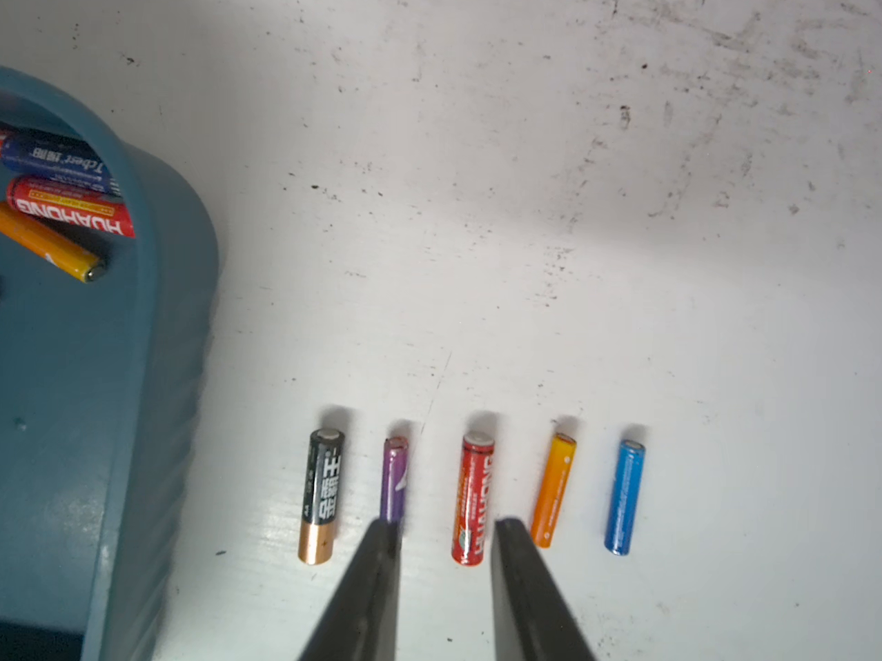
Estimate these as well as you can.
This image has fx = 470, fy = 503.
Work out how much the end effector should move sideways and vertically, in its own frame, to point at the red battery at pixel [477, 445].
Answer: Right: 0.016 m, then down: 0.048 m
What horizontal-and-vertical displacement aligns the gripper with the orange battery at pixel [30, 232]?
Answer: Left: 0.154 m, then up: 0.025 m
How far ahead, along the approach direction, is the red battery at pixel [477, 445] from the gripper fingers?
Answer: Approximately 0.075 m
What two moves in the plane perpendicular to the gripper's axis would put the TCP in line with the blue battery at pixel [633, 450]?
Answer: Right: 0.080 m, then down: 0.054 m
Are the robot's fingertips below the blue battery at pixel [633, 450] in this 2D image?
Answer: Yes
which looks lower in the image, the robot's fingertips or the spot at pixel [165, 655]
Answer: The spot at pixel [165, 655]
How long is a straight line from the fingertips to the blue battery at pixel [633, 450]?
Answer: Approximately 0.124 m
